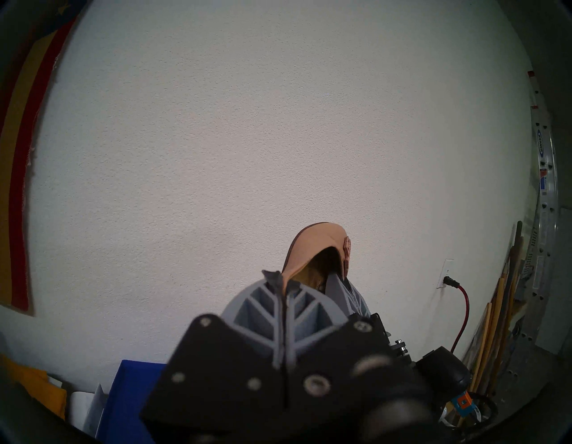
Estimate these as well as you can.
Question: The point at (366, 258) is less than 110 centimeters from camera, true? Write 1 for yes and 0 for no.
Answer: 1

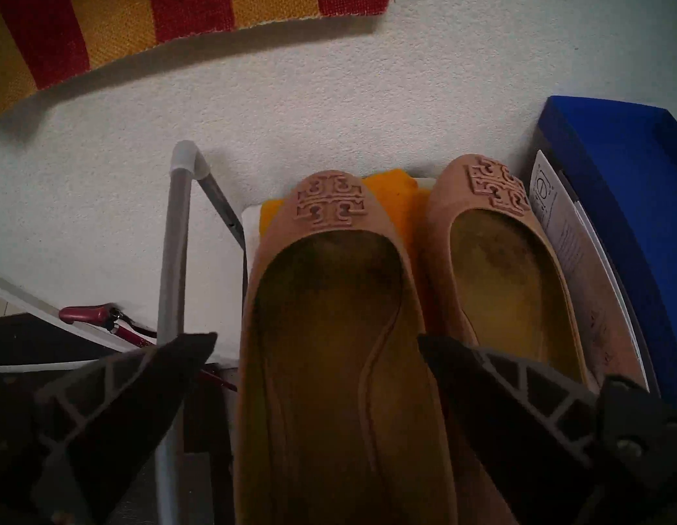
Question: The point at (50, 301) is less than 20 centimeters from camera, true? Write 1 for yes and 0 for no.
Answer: 0

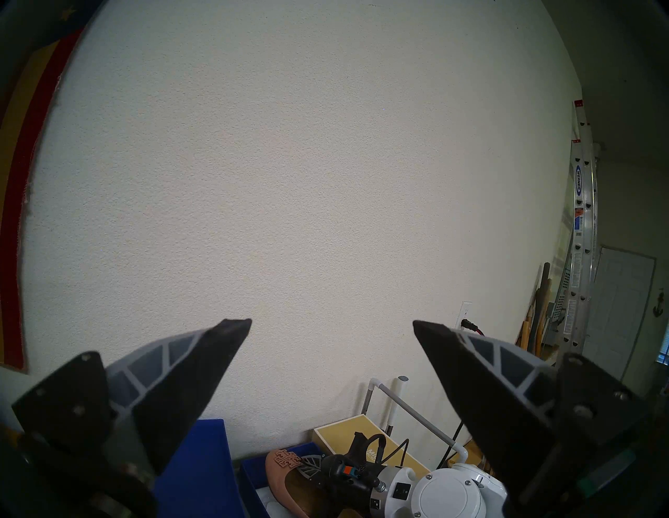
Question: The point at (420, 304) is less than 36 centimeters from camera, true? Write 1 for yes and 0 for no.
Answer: 0

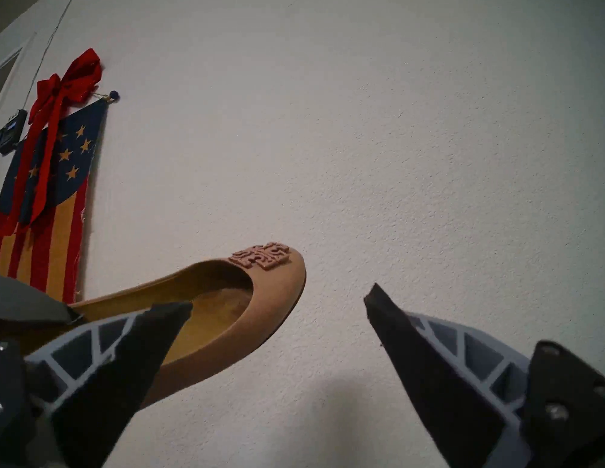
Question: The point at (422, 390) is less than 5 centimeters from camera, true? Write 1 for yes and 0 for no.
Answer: 0

